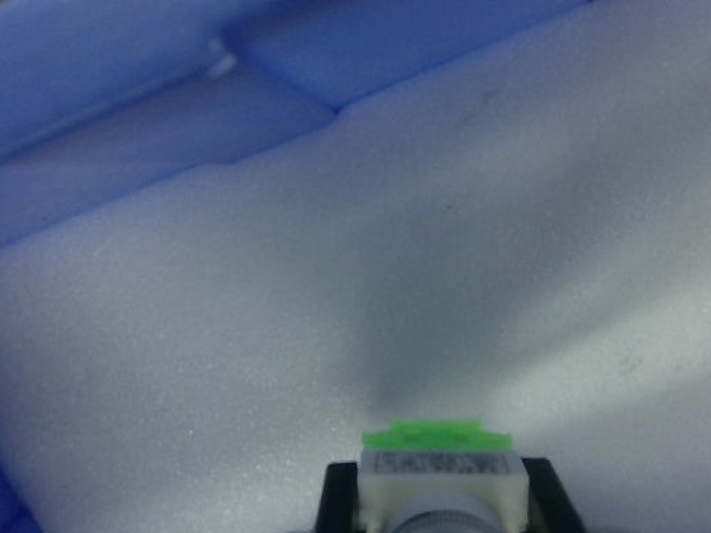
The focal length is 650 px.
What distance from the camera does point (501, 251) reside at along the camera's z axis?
8.44 inches

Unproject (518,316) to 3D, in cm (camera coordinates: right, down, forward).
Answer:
(5.5, 1.7, 21.6)

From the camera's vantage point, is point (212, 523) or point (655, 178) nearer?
point (655, 178)

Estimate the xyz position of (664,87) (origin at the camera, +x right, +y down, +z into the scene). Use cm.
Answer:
(9.9, -5.7, 20.2)

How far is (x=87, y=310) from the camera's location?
0.745 ft

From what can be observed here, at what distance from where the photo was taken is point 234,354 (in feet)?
0.744

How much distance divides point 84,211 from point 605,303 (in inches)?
6.84

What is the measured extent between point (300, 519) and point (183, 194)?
12.1cm

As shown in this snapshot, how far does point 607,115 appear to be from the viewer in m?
0.205

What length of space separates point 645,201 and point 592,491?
10.2 centimetres

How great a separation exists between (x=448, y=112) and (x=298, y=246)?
0.066m

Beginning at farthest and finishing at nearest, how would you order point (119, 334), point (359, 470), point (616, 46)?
point (119, 334), point (616, 46), point (359, 470)

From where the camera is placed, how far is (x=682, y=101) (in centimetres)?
20.2

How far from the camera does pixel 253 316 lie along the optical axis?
22.4cm

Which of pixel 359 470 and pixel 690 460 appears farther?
pixel 690 460

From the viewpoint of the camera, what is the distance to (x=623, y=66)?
0.202 metres

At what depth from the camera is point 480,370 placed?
0.724 feet

